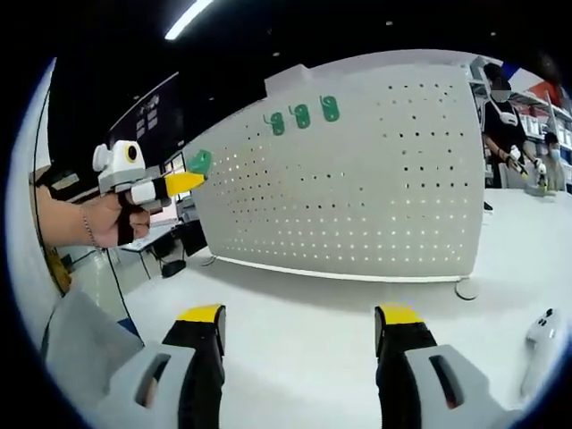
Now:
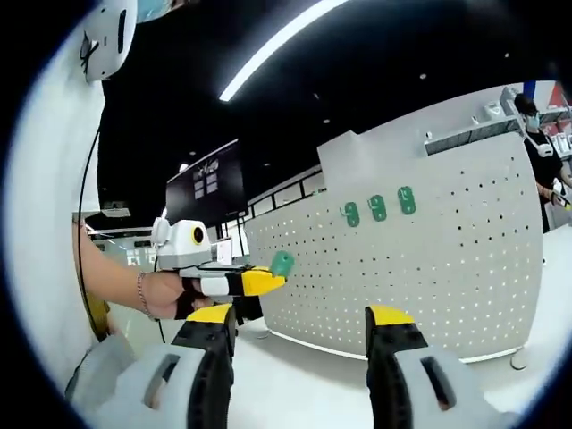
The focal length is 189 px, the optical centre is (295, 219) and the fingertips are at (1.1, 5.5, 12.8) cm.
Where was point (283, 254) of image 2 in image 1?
[202, 153]
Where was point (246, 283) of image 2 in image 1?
[169, 184]
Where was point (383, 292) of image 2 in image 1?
[312, 198]
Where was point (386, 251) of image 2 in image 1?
[312, 157]
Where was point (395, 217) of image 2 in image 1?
[319, 125]
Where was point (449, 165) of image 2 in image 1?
[375, 80]
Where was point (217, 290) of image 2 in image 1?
[145, 195]
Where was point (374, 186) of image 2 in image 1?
[299, 97]
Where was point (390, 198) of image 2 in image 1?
[314, 107]
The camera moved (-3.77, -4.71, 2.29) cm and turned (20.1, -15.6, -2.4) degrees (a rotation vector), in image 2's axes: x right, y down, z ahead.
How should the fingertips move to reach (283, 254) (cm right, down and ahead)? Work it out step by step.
Match in image 1: (202, 153)
Lens distortion: too large to triangulate
Depth ≈ 21.8 cm
Right of the camera = (x − centre x) × depth / focal length = (283 − 295) × 21.8 / 189 = -1.4 cm
Down from the camera = (y − centre y) × depth / focal length = (254 − 219) × 21.8 / 189 = 4.0 cm
Offset = (right, down, depth) − fingertips = (-1.4, 4.0, 21.8) − (1.1, 5.5, 12.8) = (-2.5, -1.5, 9.0) cm
Between the fingers? no
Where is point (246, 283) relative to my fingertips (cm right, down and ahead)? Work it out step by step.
Match in image 1: (169, 184)
Lens distortion: too large to triangulate
Depth ≈ 19.6 cm
Right of the camera ≈ -5.5 cm
Down from the camera ≈ 7.1 cm
Offset = (right, down, depth) − fingertips = (-5.5, 7.1, 19.6) − (1.1, 5.5, 12.8) = (-6.6, 1.6, 6.8) cm
Between the fingers? no
